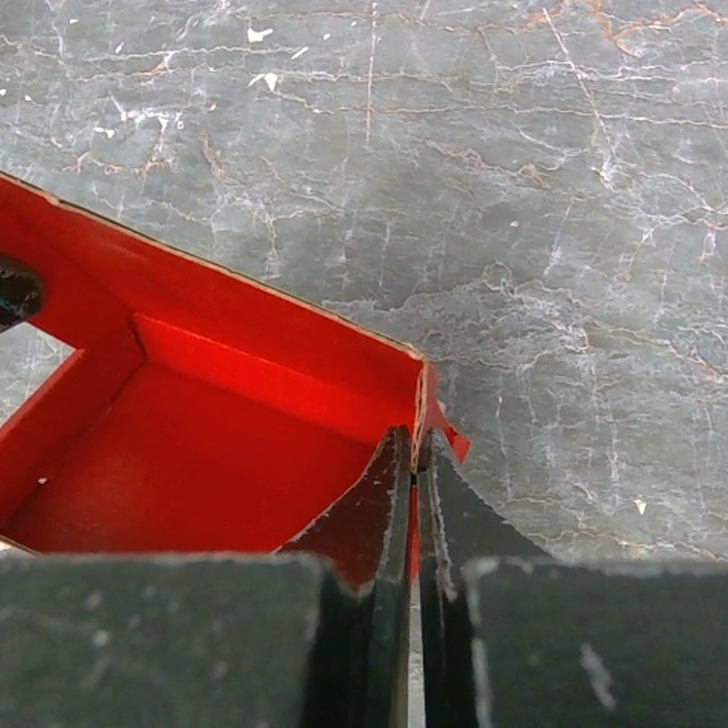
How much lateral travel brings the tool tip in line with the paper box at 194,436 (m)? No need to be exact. left 0.08
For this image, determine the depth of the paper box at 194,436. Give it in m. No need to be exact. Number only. 0.22
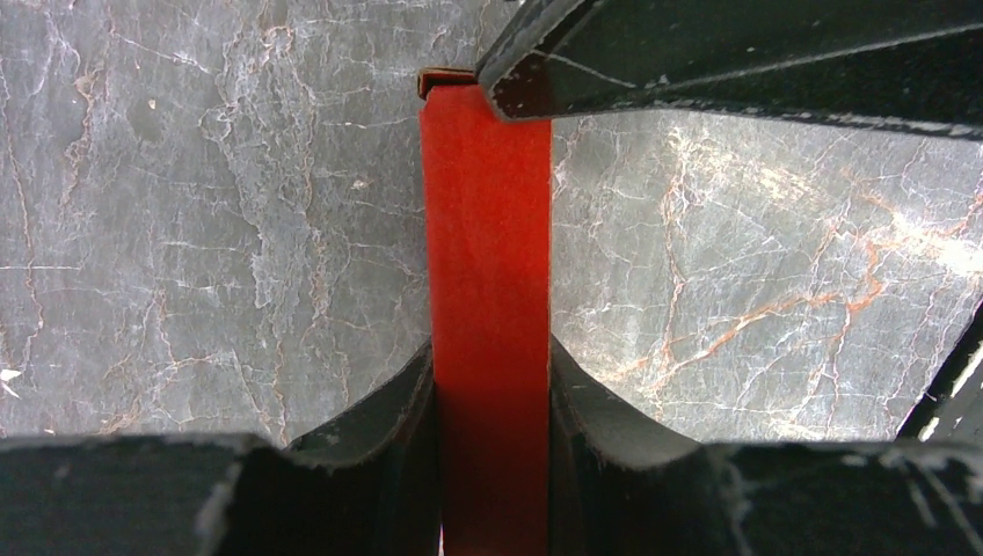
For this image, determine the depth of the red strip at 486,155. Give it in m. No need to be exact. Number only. 0.09
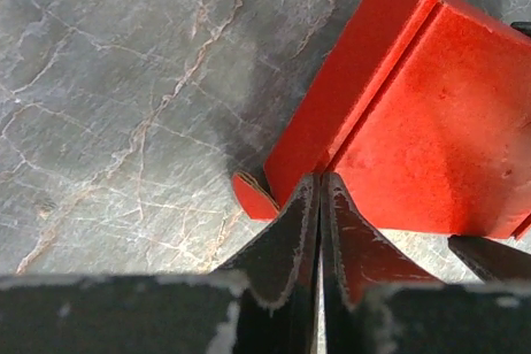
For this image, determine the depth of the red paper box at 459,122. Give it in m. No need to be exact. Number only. 0.16
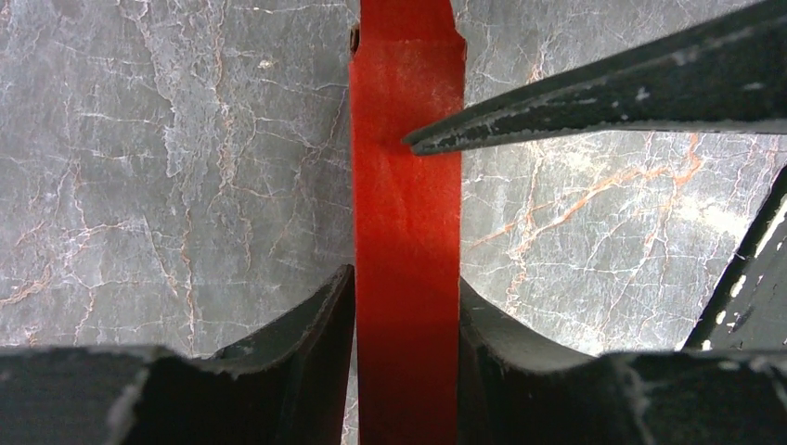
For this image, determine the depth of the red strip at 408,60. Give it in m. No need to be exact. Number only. 0.08
